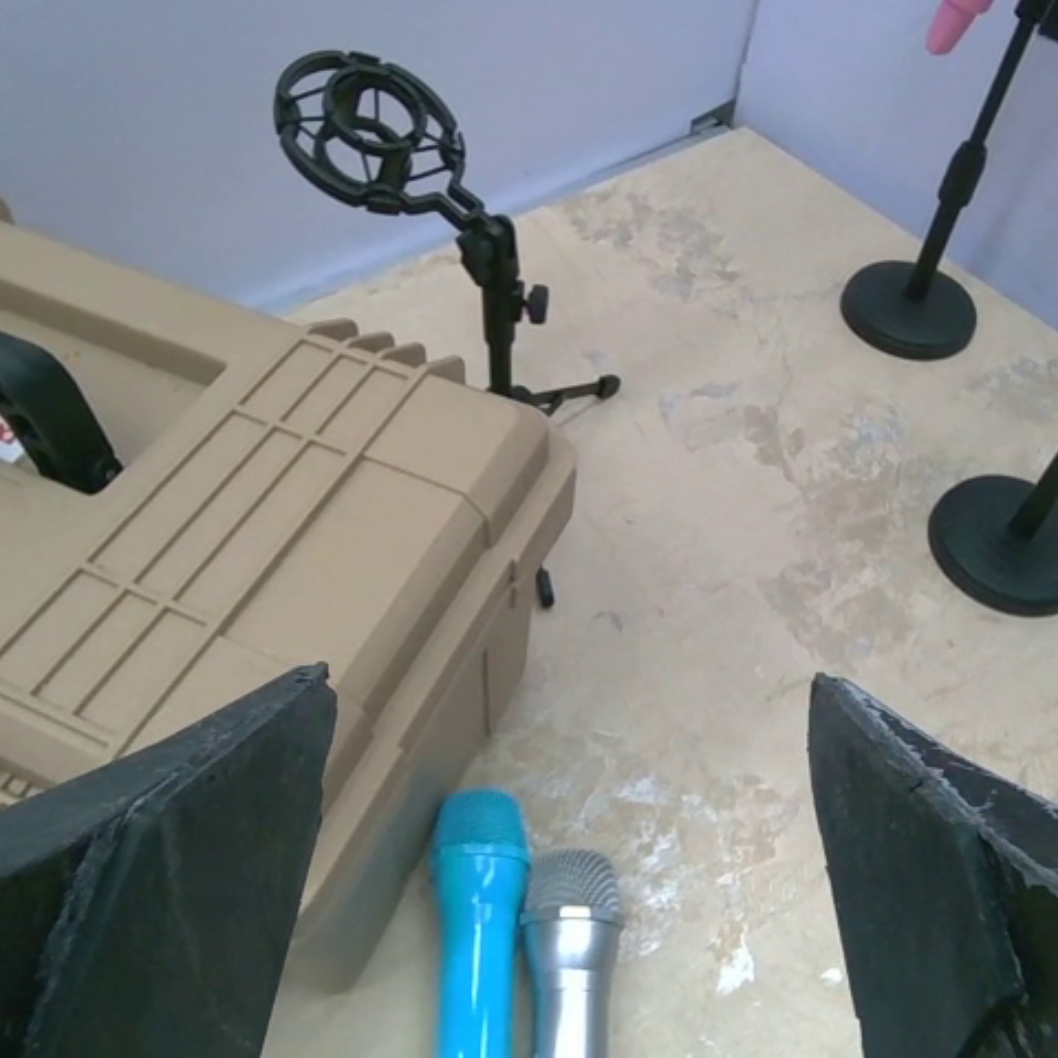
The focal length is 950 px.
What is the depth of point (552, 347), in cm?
72.2
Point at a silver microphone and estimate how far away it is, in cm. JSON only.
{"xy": [571, 902], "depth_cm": 43.1}
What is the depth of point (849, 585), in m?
0.610
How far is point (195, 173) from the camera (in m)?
0.640
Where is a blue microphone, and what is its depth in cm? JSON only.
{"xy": [481, 847], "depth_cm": 44.2}
